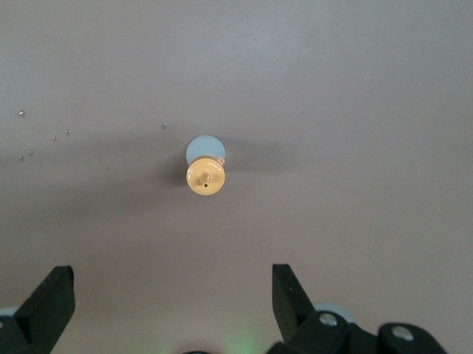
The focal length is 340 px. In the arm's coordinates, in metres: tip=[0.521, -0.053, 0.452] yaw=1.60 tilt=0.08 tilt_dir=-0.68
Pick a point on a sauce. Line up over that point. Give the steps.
Sauce: pixel (205, 164)
Spot straight below the gripper: (201, 135)
Gap right in the picture ~ 0.010 m
Gap up in the picture ~ -0.016 m
Picture right, in the arm's axes = (cos(yaw), sin(yaw)) = (cos(1.60), sin(1.60)) = (-0.029, 1.000)
Picture up, in the arm's axes = (-sin(yaw), cos(yaw)) = (-1.000, -0.029)
Move = gap right * picture right + gap up * picture up = 0.010 * (-0.029, 1.000) + (-0.016) * (-1.000, -0.029) = (0.016, 0.010) m
Target = tip + move = (0.521, -0.053) + (0.016, 0.010) = (0.537, -0.043) m
Distance to move = sqrt(0.016**2 + 0.010**2) = 0.019 m
Already lined up (within 0.02 m)? 0.019 < 0.02, so yes
